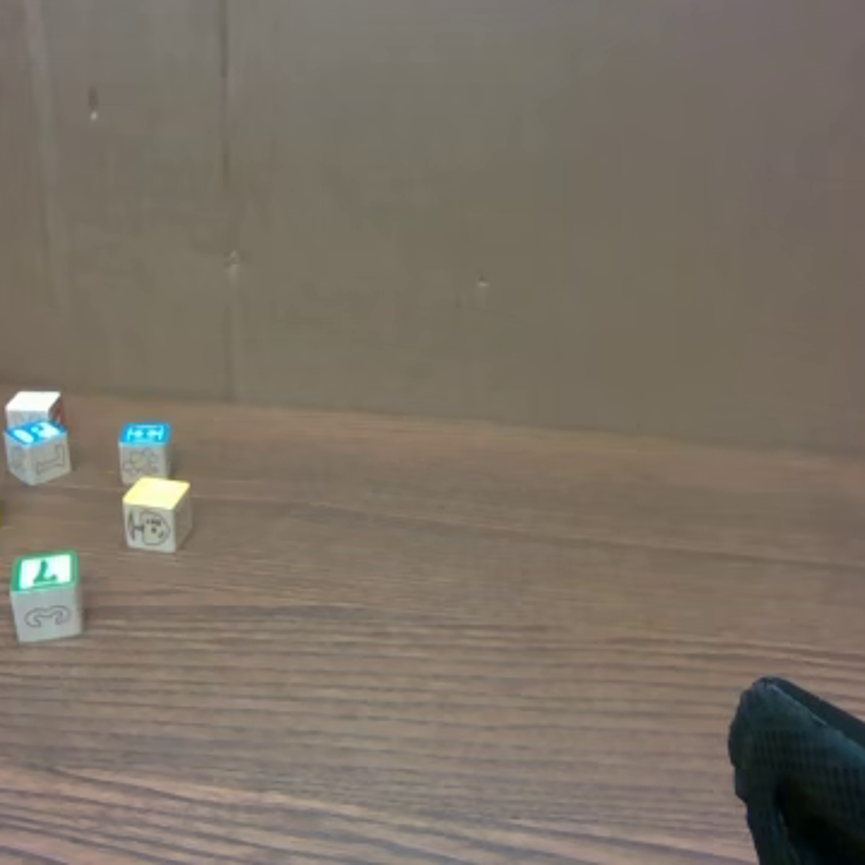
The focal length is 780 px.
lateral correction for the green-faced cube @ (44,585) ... Left: 15.1 centimetres
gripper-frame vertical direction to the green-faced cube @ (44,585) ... Down
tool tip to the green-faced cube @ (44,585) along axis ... 23.1 centimetres
